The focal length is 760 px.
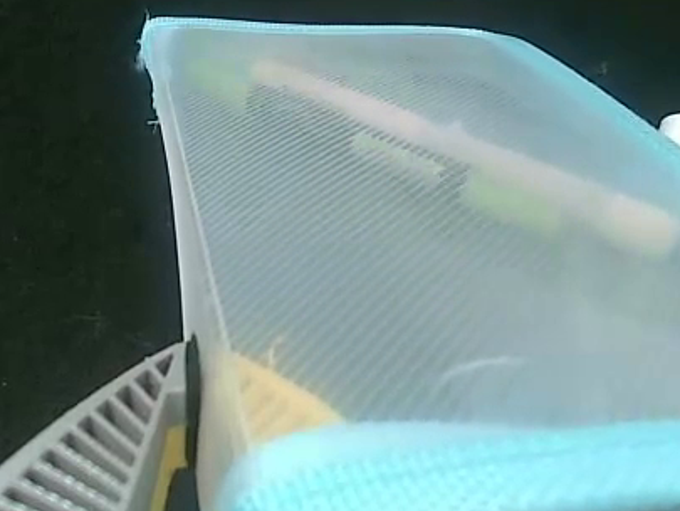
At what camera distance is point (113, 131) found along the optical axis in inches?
11.77

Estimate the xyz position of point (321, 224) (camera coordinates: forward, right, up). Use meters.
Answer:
(0.210, -0.005, 0.009)

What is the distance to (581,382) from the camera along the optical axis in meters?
0.184

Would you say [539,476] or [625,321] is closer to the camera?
[539,476]

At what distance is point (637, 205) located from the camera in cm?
23.2

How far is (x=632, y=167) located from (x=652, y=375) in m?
0.078

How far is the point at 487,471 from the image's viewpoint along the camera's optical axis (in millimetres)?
93

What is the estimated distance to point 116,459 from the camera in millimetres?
101

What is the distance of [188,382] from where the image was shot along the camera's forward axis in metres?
0.125

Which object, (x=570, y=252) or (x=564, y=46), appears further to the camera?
(x=564, y=46)

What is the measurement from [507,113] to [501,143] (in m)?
0.017

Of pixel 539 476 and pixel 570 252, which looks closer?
pixel 539 476

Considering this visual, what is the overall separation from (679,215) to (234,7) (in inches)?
7.46

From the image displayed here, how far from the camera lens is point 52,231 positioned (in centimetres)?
28.9

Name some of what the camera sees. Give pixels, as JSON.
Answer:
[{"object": "blue zip band", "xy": [460, 481]}]

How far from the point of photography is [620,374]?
18.9cm

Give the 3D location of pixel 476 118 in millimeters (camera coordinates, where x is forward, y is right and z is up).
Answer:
(265, 46, 46)

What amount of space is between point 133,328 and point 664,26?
0.251 metres
